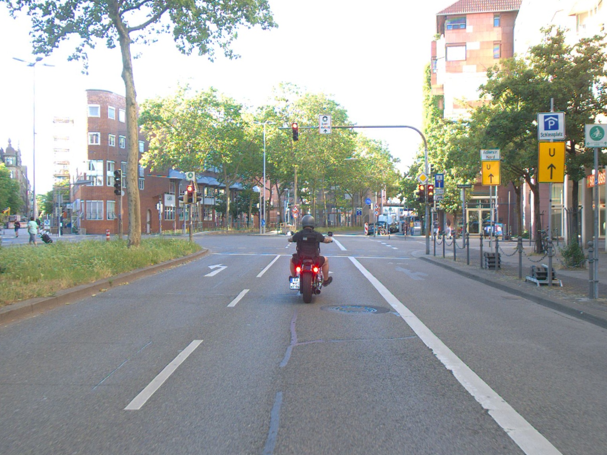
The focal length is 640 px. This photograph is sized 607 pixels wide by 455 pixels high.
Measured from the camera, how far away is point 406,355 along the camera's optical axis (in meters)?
7.33

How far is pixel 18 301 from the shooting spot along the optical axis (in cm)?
1068

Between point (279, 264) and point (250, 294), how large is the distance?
28.0 feet

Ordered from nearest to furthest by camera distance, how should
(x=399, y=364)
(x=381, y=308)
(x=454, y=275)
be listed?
1. (x=399, y=364)
2. (x=381, y=308)
3. (x=454, y=275)

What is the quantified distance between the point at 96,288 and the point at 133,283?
2.01 meters

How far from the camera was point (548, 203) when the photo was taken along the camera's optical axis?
160 ft

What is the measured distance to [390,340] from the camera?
27.0ft

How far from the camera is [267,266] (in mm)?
20872

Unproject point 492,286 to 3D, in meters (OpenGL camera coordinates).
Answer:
(4.61, -1.38, -15.40)

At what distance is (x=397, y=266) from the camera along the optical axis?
70.2 feet

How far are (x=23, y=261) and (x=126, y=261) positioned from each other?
8.58 feet

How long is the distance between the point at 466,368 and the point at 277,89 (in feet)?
220

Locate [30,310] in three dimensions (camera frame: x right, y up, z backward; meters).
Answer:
(-4.35, -1.26, -10.34)

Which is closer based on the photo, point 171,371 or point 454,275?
point 171,371

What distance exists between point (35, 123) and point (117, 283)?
87.1 feet

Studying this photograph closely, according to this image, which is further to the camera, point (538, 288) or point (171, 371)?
point (538, 288)

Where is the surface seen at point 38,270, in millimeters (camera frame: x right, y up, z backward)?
(-5687, -874, -13926)

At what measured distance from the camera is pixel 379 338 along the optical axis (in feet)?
27.8

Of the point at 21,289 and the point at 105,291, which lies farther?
the point at 105,291

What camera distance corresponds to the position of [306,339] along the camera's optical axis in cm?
835

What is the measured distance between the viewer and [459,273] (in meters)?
19.2

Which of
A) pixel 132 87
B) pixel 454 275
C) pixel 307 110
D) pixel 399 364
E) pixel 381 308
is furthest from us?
pixel 307 110

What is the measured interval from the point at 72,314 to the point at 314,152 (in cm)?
6252
